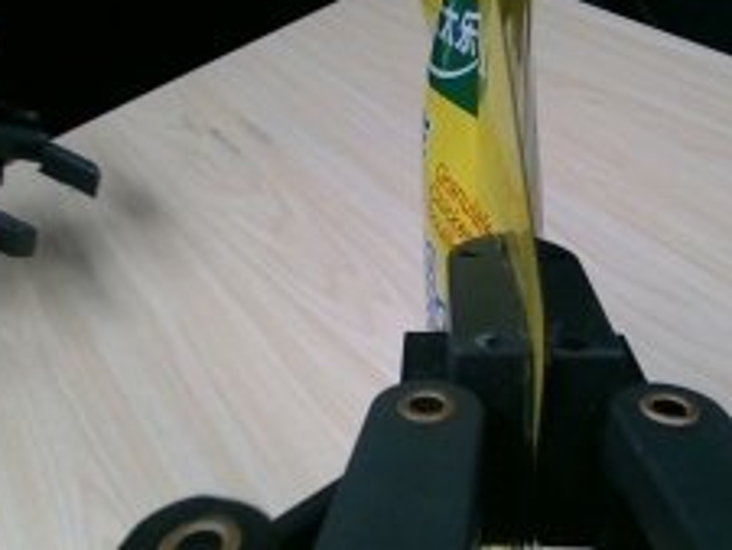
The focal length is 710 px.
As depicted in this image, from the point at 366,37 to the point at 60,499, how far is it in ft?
1.512

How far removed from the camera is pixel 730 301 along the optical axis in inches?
14.58

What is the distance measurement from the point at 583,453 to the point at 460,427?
1.9 centimetres

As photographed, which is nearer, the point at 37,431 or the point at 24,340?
the point at 37,431

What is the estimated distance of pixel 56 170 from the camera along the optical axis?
0.491 meters

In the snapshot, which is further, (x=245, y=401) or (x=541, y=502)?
(x=245, y=401)

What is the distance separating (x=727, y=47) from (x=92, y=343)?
1437 mm

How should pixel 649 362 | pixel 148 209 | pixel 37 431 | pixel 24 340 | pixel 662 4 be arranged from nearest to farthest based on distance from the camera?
1. pixel 649 362
2. pixel 37 431
3. pixel 24 340
4. pixel 148 209
5. pixel 662 4

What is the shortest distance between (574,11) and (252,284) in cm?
38.8

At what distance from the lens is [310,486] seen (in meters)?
0.357

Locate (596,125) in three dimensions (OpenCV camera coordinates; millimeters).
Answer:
(169, -109, 497)

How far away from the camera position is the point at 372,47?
642 mm

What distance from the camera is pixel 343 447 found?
0.366m

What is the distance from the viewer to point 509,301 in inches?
3.43

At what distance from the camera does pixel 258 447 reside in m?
0.379

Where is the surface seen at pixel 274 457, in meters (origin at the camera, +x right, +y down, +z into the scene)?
(-0.045, 0.092, 0.372)

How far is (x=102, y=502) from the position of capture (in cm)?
38.0
